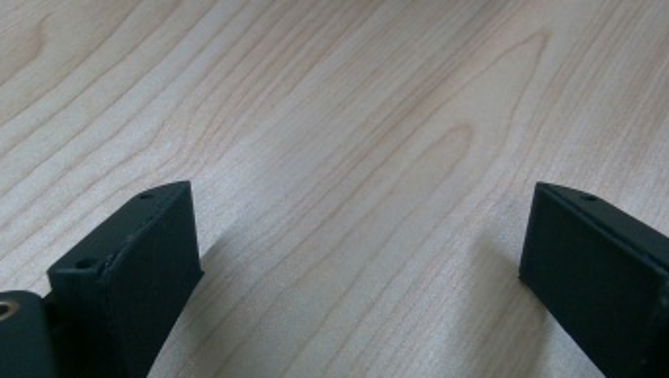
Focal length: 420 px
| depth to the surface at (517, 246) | 10.5 centimeters |
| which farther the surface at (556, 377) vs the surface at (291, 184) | the surface at (291, 184) |
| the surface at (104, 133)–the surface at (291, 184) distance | 5.6 centimeters |
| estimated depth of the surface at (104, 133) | 11.9 centimeters |
